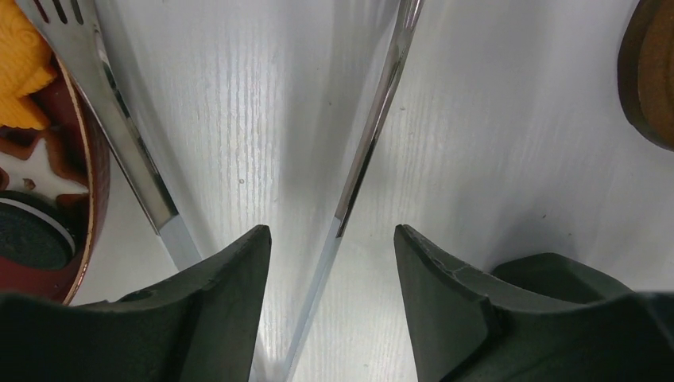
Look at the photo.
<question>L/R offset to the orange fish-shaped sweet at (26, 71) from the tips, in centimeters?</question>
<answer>left: 12.6 centimeters</answer>
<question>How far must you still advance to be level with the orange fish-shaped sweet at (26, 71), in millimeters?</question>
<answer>~46 millimeters</answer>
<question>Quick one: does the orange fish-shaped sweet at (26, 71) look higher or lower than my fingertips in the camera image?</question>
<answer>higher</answer>
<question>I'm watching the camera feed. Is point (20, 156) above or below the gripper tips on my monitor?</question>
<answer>above</answer>
